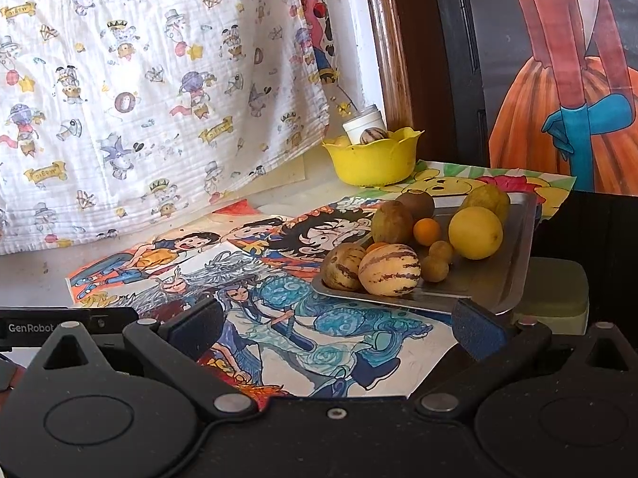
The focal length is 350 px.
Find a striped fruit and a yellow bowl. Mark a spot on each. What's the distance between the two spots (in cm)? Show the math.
Striped fruit: at (389, 270), depth ~ 28.9 cm
Yellow bowl: at (384, 162), depth ~ 66.7 cm
Offset across the image ~ 15.6 cm
Depth offset = 66.7 - 28.9 = 37.8 cm
Total distance = sqrt(offset across the image**2 + depth offset**2) = sqrt(15.6**2 + 37.8**2) = 40.9 cm
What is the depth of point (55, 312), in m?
0.146
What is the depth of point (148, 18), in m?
0.465
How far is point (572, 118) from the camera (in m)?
0.711
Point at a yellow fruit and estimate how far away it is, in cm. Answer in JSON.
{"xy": [476, 230], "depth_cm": 33.1}
